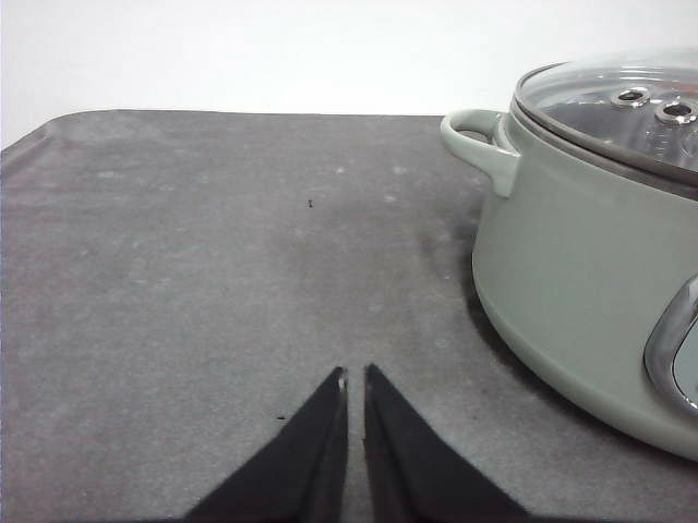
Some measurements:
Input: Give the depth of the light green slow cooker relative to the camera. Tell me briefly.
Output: 22 centimeters.
